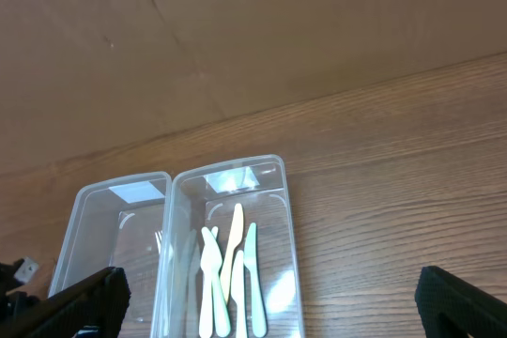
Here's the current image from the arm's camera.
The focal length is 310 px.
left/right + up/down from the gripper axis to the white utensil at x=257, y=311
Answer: left 18 mm and down 310 mm
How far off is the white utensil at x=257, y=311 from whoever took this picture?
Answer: 451 mm
